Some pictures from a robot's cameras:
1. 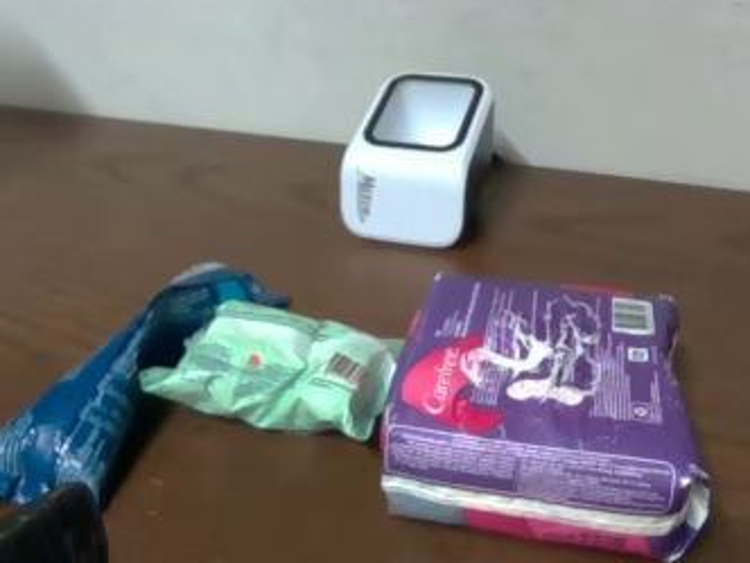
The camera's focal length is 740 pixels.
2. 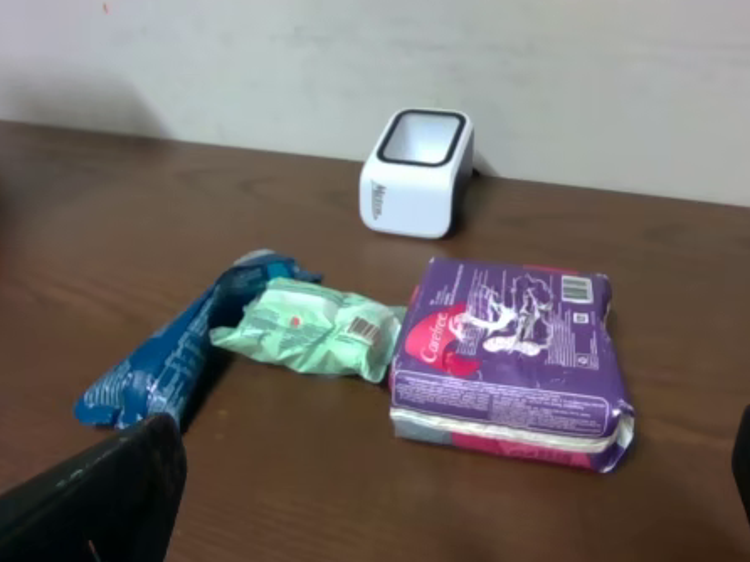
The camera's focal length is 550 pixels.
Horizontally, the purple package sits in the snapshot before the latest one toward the right.
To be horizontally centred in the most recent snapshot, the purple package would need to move left.
